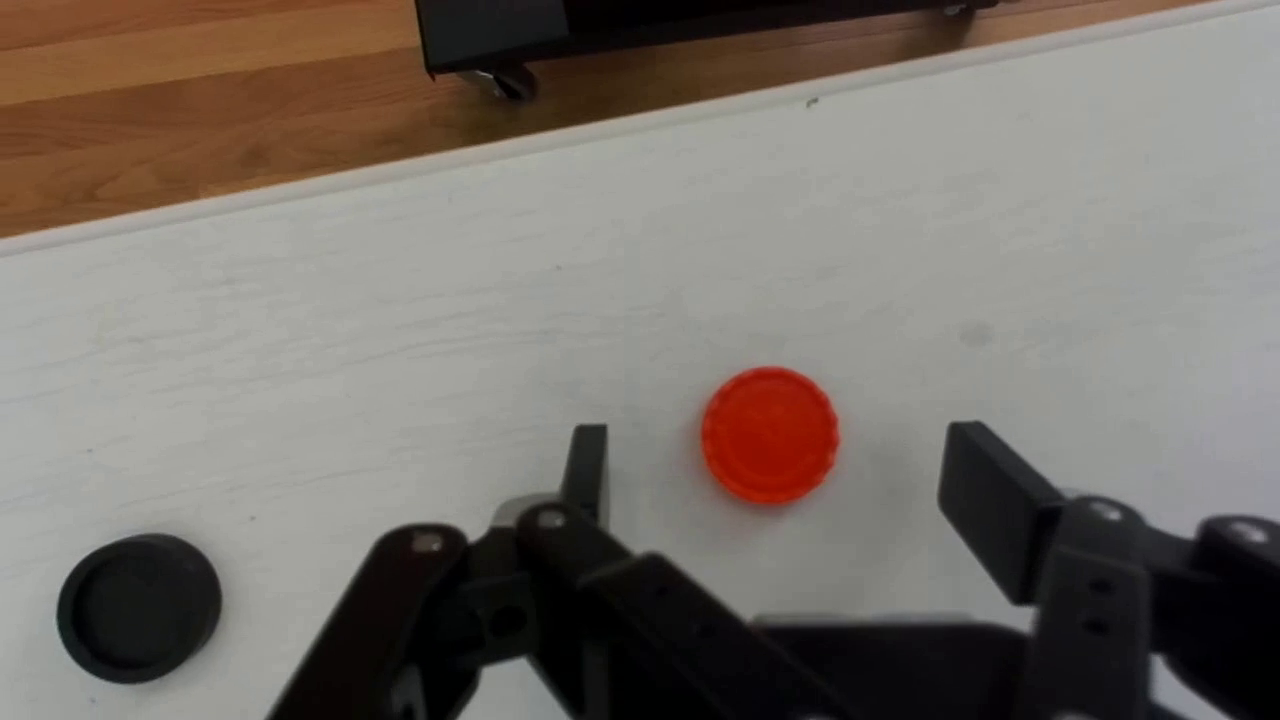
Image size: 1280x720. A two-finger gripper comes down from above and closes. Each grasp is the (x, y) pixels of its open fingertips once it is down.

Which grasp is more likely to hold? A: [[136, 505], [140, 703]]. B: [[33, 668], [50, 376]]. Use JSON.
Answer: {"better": "A", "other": "misses"}

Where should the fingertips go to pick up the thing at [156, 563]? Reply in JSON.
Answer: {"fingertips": [[97, 496], [199, 712]]}

